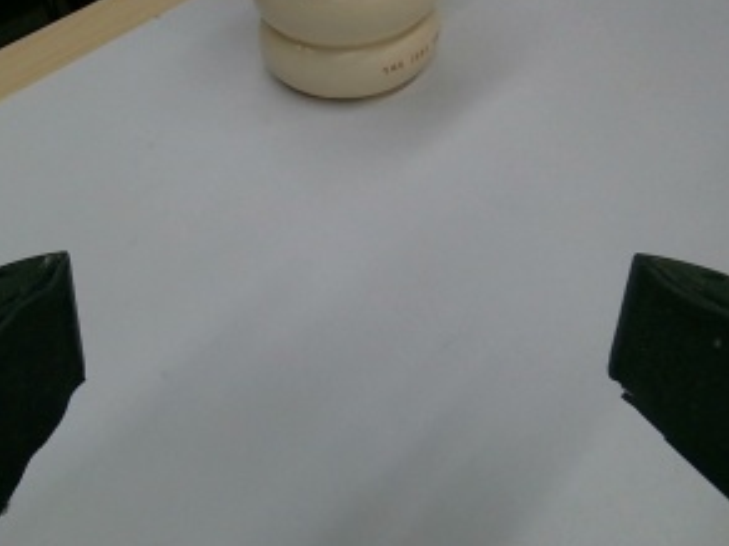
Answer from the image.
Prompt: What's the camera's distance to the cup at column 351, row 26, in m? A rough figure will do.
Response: Estimated at 0.26 m.

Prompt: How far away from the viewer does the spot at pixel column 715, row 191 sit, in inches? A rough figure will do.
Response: Somewhere near 10 in.

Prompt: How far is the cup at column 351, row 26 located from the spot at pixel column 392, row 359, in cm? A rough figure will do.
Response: Somewhere around 16 cm.

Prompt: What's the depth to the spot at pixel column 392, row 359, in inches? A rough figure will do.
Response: It's about 8 in away.

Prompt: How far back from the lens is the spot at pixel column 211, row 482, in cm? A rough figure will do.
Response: Close to 18 cm.

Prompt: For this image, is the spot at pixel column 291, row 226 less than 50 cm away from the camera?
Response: Yes

